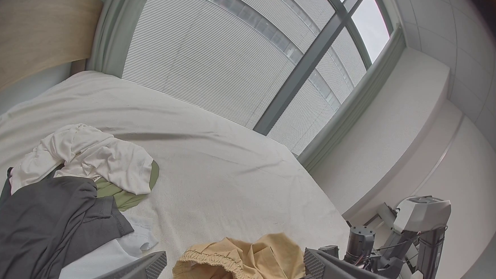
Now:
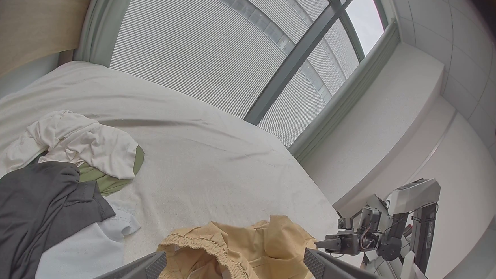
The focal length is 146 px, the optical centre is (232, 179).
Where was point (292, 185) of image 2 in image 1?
[302, 196]
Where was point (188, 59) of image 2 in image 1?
[198, 71]
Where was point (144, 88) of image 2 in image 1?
[157, 100]
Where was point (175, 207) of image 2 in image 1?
[190, 222]
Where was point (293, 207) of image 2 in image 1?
[304, 220]
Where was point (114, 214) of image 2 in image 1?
[132, 231]
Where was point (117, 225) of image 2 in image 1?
[136, 241]
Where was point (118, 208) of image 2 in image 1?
[136, 224]
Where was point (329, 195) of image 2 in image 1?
[338, 204]
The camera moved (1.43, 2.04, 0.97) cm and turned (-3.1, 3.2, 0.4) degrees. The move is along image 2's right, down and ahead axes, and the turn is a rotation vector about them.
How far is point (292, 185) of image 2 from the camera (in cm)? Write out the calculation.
Match in image 1: (302, 196)
Lens distortion: small
Corrected for the turn = (302, 196) rotated by (3.1, -3.2, -0.4) degrees = (292, 187)
Shift in y = 187 - 185 = 2 px, too small to triangulate
Estimated depth ≈ 80.8 cm
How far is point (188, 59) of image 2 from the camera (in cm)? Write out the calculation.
Match in image 1: (198, 71)
Lens distortion: too large to triangulate
Estimated depth ≈ 89.2 cm
